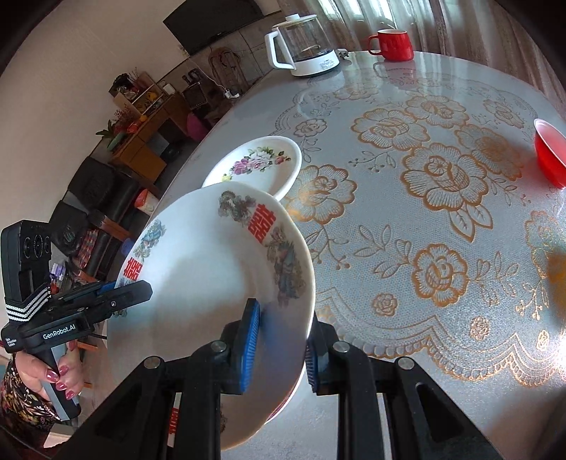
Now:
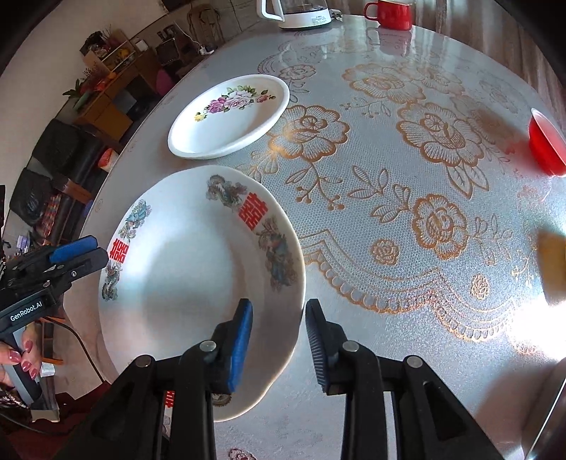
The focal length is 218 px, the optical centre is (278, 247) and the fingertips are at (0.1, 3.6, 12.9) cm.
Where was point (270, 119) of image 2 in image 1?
[287, 182]
